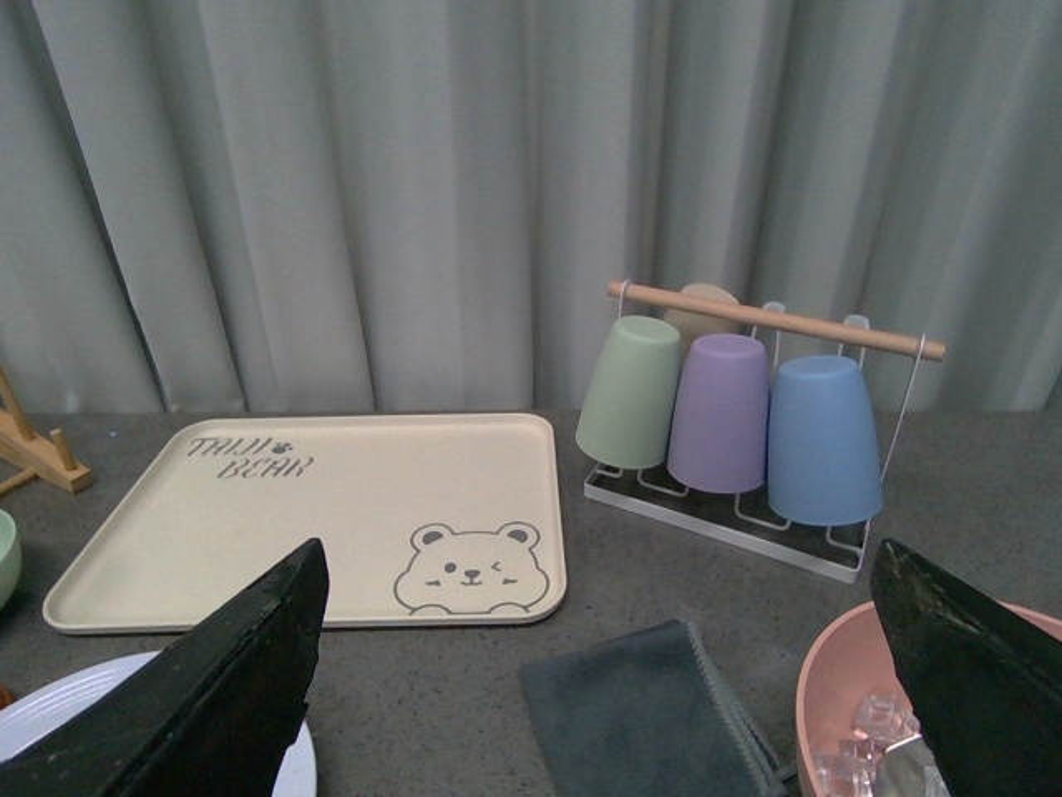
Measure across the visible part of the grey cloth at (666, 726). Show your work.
Real span ≈ 12.1 cm
Edges: (546, 763), (738, 704)
Span in the image = sqrt((738 - 546)^2 + (763 - 704)^2) = 201 px
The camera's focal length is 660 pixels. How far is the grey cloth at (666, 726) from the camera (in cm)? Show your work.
Depth = focal length * real span / span in the image = 660 * 12.1 / 201 = 39.7 cm
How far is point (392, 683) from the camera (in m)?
0.424
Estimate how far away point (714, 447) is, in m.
0.489
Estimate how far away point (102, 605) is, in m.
0.484
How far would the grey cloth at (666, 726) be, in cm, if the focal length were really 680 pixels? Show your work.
Depth = focal length * real span / span in the image = 680 * 12.1 / 201 = 40.9 cm
